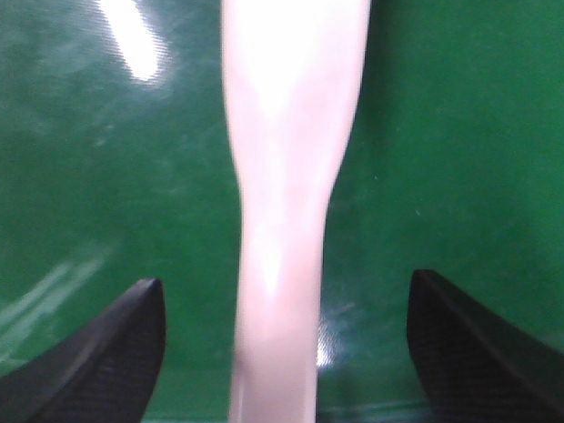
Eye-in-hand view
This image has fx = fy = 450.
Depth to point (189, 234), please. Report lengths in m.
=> Approximately 0.196 m.
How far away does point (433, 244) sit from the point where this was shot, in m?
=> It's roughly 0.201 m from the lens.
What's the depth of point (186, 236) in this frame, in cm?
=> About 19.6 cm from the camera.
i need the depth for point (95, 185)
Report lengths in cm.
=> Maybe 18.8 cm.
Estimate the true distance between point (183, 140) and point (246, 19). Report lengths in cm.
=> Best guess: 7.3 cm.
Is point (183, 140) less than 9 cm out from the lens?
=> Nope
